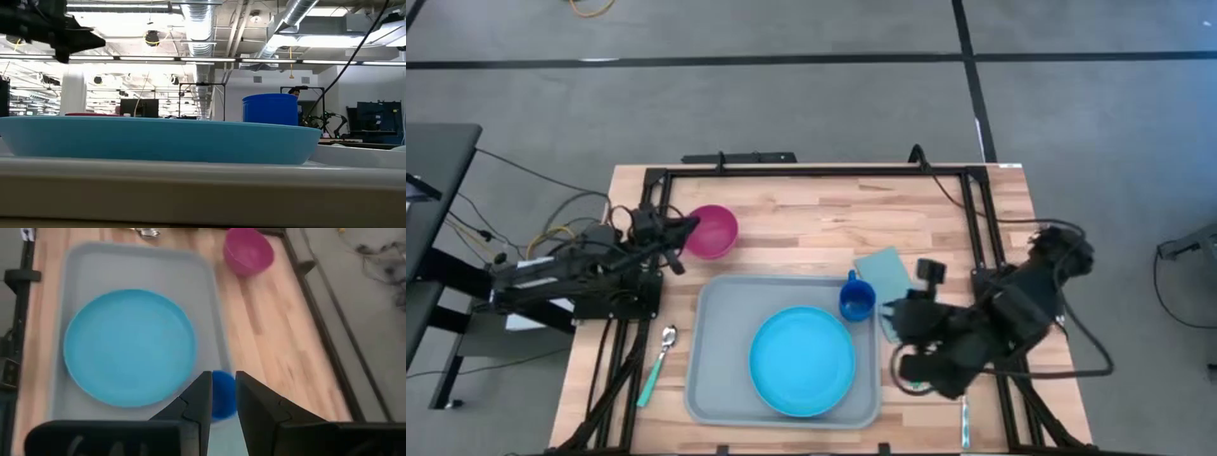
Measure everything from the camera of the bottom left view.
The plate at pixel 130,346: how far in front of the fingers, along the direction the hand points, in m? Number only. 0.304
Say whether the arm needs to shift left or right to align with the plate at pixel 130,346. left
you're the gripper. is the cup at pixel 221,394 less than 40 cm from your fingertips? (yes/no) yes
